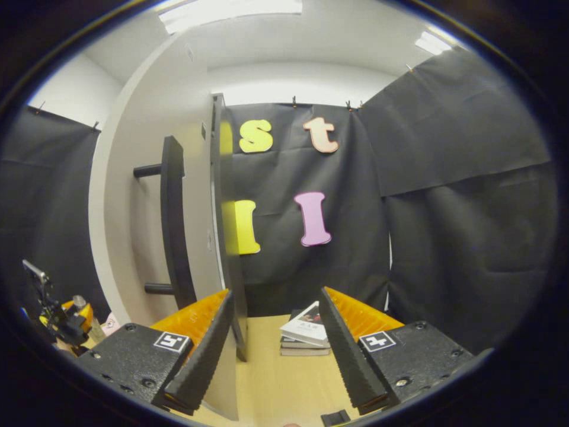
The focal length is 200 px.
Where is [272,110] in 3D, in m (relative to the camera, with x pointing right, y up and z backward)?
(-0.063, 0.724, -1.014)

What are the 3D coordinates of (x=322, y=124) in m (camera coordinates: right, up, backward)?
(0.238, 0.614, -1.019)

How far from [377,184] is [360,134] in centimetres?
36.9

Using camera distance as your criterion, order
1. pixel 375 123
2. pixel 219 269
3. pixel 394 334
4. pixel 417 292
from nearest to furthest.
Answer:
pixel 394 334, pixel 219 269, pixel 417 292, pixel 375 123

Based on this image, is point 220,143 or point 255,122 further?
point 255,122

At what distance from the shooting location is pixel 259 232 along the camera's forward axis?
924 mm

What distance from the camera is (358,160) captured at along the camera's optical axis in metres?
0.981

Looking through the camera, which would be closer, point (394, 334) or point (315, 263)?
point (394, 334)

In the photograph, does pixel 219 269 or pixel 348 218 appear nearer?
pixel 219 269

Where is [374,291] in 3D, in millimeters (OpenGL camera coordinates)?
(525, -500, -913)

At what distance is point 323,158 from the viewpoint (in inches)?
39.01

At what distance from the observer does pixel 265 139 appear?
0.979 meters

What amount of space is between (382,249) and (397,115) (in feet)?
2.706

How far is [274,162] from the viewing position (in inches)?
38.65

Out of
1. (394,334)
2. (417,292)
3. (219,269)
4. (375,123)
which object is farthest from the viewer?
(375,123)

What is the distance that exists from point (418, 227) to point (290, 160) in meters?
0.753

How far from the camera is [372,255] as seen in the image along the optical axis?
3.040 feet

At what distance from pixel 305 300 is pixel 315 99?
55.90 inches

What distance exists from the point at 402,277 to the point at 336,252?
0.404 metres

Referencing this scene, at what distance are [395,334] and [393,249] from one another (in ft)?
3.276

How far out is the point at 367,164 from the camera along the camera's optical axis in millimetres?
976

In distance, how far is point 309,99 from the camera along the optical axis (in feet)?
3.470

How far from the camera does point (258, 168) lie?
95.8cm
